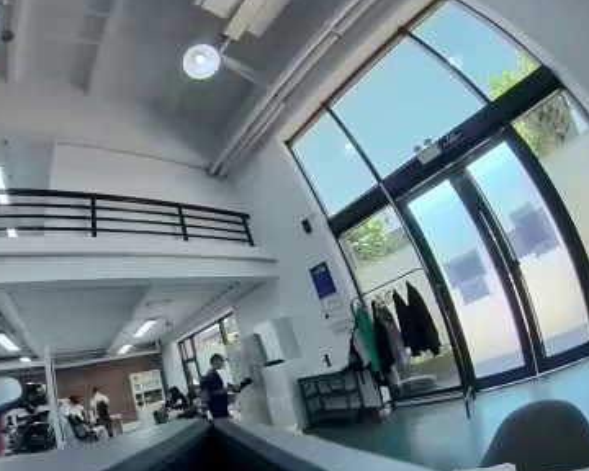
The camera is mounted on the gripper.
the spot at <298, 77> depth	3.87 meters
nearest pick (the spot at <95, 125>, the spot at <208, 97>)	The spot at <95, 125>
camera range gap the spot at <437, 237> over the spot at <377, 445>	1.21 meters
the spot at <337, 167> z-depth	4.09 meters
distance camera to the spot at <138, 360>	5.36 meters
